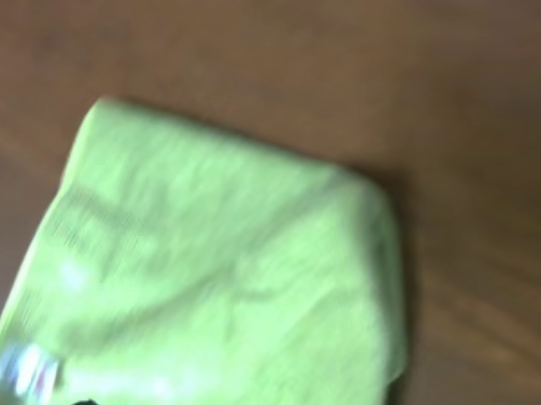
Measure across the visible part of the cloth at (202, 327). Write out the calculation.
True size ≈ 21.1 cm
Edge pixels: (20, 272), (386, 384)
Size in the image = √((386 − 20)² + (384 − 272)²) = 383 px
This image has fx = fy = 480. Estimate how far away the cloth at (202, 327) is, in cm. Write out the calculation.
Depth = focal length × true size / size in the image = 480 × 21.1 / 383 = 26.4 cm
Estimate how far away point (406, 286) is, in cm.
25.9
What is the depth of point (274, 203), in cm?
26.2
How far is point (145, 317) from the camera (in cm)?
26.2
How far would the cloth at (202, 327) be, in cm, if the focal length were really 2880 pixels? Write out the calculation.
Depth = focal length × true size / size in the image = 2880 × 21.1 / 383 = 158.7 cm
